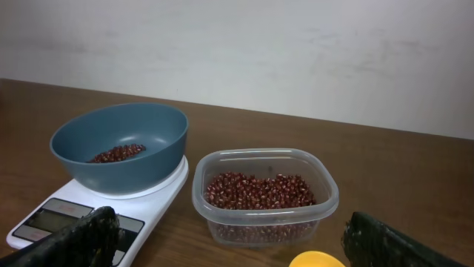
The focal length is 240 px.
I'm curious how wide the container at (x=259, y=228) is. 0.151 meters.
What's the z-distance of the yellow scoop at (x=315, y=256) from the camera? 0.233 meters.
